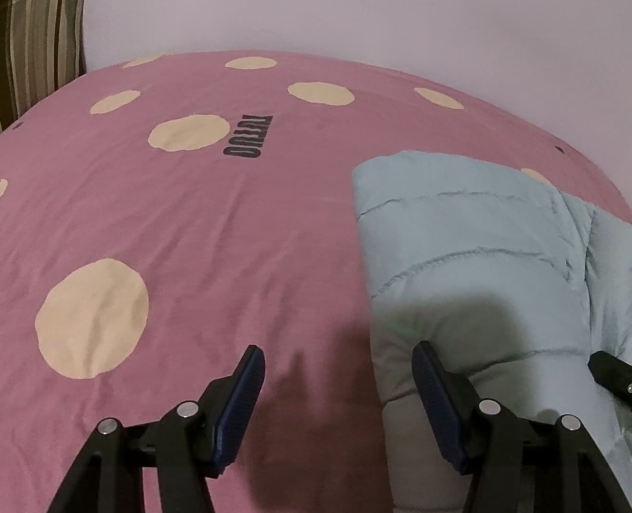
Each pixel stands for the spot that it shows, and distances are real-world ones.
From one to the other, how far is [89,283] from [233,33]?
2.269ft

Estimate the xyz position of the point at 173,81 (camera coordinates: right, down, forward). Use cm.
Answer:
(-26.4, -32.1, 43.0)

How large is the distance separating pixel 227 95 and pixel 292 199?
0.26m

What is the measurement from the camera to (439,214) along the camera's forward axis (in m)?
0.14

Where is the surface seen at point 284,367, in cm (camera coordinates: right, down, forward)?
(-1.8, 6.0, 15.3)

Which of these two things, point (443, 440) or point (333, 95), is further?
point (333, 95)

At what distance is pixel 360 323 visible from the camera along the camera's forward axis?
0.579 ft

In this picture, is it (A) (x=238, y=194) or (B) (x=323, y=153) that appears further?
(B) (x=323, y=153)

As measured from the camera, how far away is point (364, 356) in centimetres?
16.2

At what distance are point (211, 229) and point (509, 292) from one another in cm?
19.4

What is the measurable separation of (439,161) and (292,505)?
20.5 centimetres

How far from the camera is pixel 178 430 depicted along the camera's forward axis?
0.207 feet

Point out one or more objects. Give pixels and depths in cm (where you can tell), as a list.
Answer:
- pale wall [383, 1]
- striped pillow [12, 49]
- light blue puffer jacket [471, 241]: 12.9 cm
- pink sheet [141, 222]: 20.9 cm

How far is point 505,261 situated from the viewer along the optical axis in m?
0.12

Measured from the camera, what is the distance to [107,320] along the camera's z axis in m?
0.15

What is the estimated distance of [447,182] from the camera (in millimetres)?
155

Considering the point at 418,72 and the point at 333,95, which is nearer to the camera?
the point at 333,95

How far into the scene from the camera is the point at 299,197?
9.71 inches
